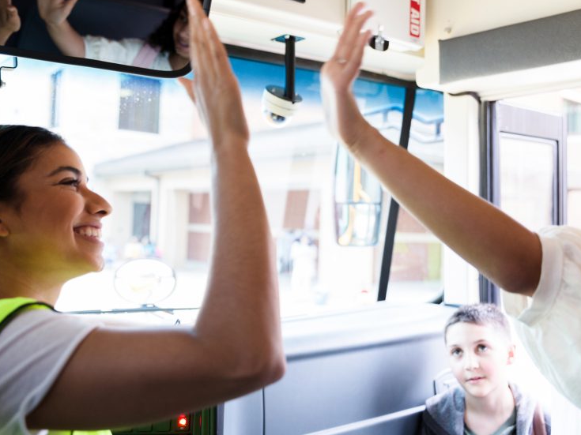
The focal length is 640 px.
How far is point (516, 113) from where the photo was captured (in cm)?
295

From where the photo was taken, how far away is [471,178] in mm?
2890

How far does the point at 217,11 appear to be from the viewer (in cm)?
221

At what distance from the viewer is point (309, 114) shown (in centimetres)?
299

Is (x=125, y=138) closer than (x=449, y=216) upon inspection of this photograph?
No

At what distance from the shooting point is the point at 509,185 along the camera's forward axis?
9.87 feet

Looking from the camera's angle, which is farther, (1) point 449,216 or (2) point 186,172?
(2) point 186,172

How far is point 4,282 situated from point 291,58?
5.25ft

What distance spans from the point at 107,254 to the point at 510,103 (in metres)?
1.89

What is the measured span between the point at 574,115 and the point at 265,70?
10.4 ft

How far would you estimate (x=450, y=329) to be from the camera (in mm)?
2561

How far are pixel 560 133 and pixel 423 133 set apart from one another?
67 cm

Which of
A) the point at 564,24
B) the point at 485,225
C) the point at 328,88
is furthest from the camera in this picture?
the point at 564,24

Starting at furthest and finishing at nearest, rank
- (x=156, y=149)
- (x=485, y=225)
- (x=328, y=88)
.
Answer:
(x=156, y=149) > (x=328, y=88) > (x=485, y=225)

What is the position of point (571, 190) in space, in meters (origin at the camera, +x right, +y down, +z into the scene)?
(1.44, -0.14, 3.20)

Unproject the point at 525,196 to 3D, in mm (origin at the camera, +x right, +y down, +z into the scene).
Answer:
(1138, -103, 3050)

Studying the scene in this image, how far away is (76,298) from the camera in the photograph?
2.51 metres

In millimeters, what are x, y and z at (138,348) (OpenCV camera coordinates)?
(-186, 161, 814)

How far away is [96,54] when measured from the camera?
1.20 metres

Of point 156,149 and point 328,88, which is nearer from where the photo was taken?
point 328,88

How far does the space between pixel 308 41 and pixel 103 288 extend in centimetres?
127

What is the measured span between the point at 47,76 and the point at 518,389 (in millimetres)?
2122

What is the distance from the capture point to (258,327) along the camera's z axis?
2.60ft
